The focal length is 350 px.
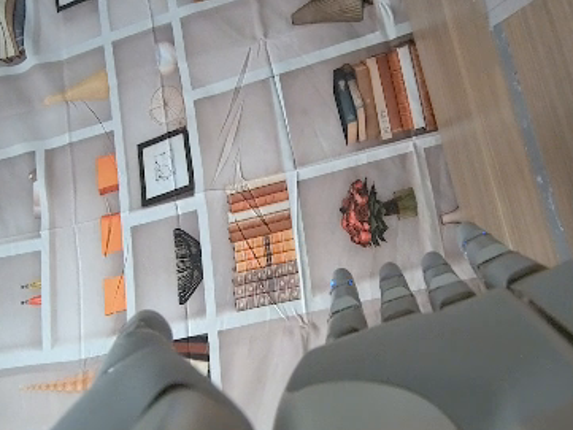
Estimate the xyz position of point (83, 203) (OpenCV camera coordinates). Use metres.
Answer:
(-0.347, -0.016, 0.674)

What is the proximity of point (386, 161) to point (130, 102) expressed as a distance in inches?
18.23

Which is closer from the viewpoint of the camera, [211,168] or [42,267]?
[211,168]

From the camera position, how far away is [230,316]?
55.7 cm

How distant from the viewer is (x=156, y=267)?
0.610 m

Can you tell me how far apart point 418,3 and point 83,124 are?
59.9 cm

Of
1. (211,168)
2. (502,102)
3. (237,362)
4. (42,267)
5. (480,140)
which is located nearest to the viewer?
(502,102)

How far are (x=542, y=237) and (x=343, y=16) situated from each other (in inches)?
18.51

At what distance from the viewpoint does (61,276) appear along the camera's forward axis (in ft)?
2.172

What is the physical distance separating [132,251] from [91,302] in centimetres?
10.4

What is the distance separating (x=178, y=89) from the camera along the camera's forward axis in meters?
0.653

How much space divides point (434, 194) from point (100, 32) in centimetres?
66.5

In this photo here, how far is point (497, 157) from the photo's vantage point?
0.956 ft

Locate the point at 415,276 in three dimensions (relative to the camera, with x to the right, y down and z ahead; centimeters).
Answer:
(18.5, 8.2, 48.2)

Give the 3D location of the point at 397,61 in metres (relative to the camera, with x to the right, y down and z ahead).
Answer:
(0.175, -0.220, 0.538)

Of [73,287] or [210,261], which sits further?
[73,287]

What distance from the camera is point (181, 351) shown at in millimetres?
573

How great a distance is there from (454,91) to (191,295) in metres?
0.464

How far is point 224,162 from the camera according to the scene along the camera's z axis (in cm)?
60.3

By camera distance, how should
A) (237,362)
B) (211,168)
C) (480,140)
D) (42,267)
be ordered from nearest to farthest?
(480,140)
(237,362)
(211,168)
(42,267)

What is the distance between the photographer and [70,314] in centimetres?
64.3

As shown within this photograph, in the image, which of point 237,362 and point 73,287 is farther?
point 73,287

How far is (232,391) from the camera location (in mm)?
538
